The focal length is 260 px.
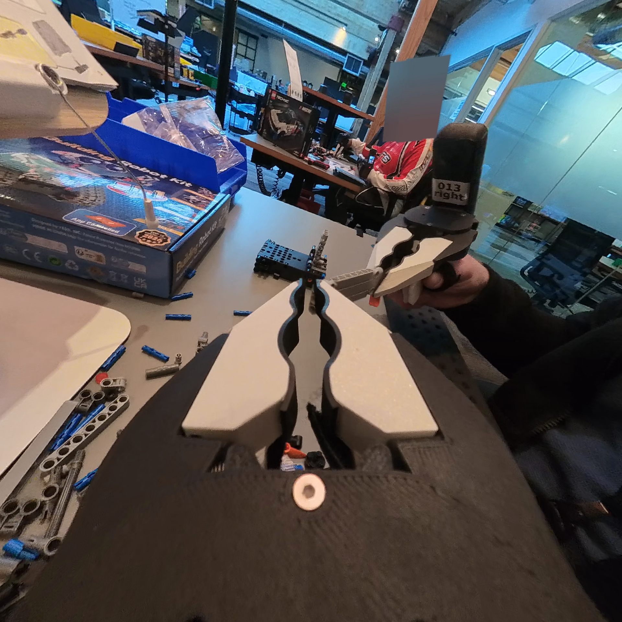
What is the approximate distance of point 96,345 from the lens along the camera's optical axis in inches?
8.54

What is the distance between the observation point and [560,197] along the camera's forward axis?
6.889 feet

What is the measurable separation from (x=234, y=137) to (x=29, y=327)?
17.263ft

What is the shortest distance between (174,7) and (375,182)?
6.215m

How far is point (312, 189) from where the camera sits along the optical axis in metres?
2.645

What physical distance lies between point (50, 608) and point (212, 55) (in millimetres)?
6473

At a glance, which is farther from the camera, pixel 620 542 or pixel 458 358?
pixel 458 358

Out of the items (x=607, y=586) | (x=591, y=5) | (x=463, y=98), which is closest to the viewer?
(x=607, y=586)

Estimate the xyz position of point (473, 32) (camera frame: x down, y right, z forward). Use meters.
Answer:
(-4.520, 2.640, 4.241)

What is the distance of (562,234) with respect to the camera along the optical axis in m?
2.340

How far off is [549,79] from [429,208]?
3.916 metres

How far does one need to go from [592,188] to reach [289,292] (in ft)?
9.332

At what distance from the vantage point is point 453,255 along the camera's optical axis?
0.246 m

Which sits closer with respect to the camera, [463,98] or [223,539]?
[223,539]

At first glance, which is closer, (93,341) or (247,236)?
(93,341)

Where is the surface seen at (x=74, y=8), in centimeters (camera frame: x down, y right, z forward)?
(-273.6, -213.7, 236.3)

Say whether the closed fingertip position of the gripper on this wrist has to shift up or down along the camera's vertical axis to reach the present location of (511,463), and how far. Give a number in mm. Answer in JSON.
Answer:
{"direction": "down", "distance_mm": 49}

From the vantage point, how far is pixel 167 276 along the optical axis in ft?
0.880

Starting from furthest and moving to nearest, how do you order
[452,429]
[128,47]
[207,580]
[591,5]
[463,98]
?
[463,98], [591,5], [128,47], [452,429], [207,580]

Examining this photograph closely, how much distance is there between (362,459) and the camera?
6.9 centimetres

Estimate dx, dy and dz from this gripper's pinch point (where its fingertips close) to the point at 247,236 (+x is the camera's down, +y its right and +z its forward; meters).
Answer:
(-0.116, -0.112, 0.311)

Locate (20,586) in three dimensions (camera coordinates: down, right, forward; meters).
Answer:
(0.125, -0.132, 0.118)

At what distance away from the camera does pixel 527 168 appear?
2.501 metres

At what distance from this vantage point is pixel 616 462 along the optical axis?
8.36 inches

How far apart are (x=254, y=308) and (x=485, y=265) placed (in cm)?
30.6

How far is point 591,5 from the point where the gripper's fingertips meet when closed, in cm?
433.4

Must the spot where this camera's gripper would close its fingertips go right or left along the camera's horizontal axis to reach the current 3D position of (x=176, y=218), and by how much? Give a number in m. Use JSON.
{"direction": "left", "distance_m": 0.158}
